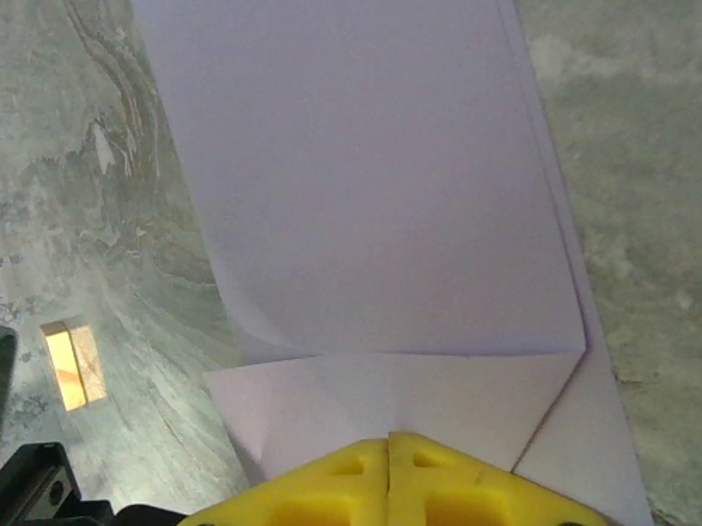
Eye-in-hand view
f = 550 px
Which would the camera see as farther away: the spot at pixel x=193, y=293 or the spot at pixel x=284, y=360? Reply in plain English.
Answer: Looking at the spot at pixel x=193, y=293 and the spot at pixel x=284, y=360, the one further back is the spot at pixel x=193, y=293.
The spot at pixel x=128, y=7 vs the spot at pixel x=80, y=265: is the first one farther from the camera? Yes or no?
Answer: No.
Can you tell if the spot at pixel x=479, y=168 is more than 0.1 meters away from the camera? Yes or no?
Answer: No.
